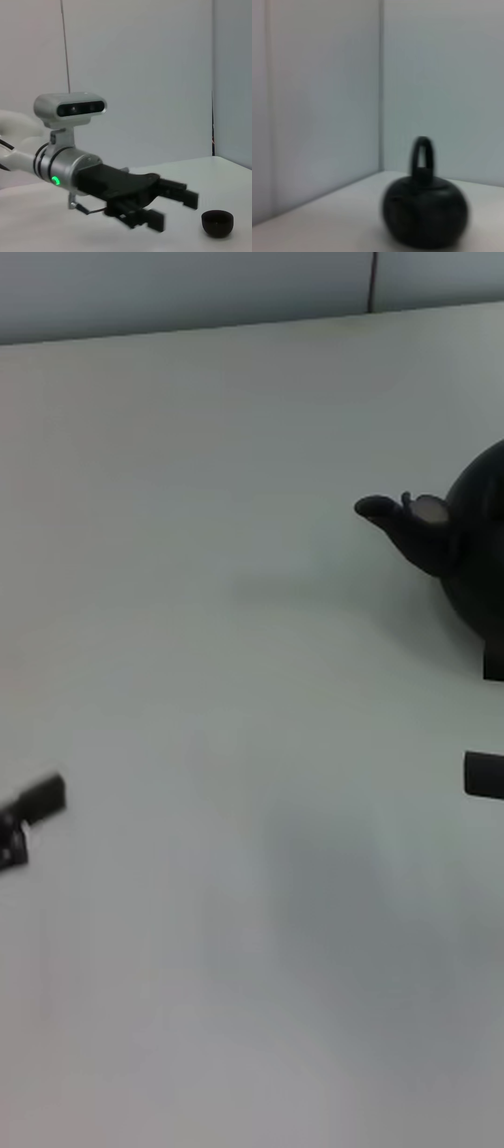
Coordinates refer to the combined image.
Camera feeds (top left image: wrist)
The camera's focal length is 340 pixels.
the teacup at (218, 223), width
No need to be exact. Around 2 inches across.
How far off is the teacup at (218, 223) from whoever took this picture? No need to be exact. About 20 inches from the camera.
